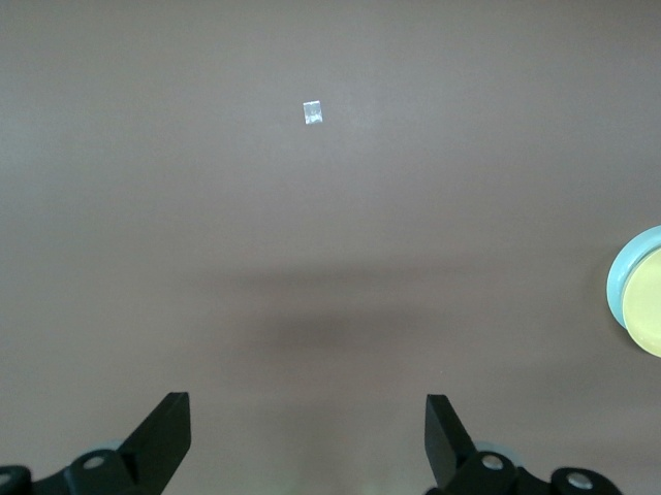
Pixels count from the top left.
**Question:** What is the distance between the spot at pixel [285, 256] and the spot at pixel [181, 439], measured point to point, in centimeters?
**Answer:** Around 46.3 cm.

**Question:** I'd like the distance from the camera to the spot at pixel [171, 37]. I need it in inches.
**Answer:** It's roughly 21.7 in from the lens.

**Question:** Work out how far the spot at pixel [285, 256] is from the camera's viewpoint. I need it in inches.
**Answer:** Depth: 23.7 in.

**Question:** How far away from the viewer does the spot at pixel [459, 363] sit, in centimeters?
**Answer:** The camera is 62.7 cm from the spot at pixel [459, 363].

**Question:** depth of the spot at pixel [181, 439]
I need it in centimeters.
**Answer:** Around 14.5 cm.

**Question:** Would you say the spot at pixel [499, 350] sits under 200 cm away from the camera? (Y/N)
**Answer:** Y

